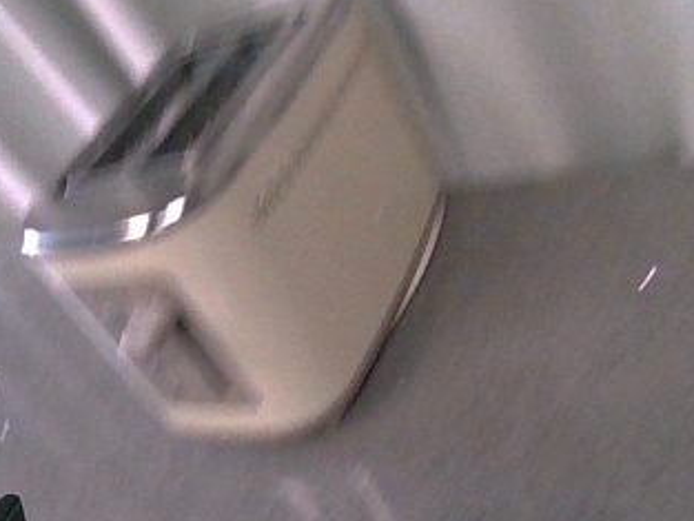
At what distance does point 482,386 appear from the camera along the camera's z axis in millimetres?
513

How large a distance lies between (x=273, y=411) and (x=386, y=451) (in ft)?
0.229

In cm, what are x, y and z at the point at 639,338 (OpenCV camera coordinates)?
(16.1, 4.3, 49.3)

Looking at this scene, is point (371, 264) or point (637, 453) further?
point (371, 264)

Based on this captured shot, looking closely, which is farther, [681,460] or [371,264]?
[371,264]

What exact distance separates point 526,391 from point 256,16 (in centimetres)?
29.5

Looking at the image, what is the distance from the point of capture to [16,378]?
0.752 m

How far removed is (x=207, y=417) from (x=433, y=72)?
0.258m

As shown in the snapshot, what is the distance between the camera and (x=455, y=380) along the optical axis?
0.525 meters

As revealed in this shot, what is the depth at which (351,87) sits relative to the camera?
1.822ft

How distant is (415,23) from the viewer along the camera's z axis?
0.548m

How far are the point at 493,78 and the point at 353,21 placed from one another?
0.096 meters

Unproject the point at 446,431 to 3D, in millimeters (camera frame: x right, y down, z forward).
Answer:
(56, 97, 497)

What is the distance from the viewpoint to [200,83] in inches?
21.75

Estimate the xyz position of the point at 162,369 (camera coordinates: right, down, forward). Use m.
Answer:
(-0.104, 0.062, 0.494)

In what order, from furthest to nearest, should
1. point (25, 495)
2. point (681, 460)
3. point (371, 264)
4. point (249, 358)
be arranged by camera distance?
point (25, 495), point (371, 264), point (249, 358), point (681, 460)

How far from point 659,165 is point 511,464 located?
9.22 inches

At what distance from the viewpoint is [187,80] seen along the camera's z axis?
567mm

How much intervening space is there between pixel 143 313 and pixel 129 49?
269 mm

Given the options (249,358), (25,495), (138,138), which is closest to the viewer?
(249,358)

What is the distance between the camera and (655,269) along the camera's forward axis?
1.738ft

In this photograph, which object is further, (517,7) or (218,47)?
(218,47)

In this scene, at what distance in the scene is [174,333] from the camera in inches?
18.58
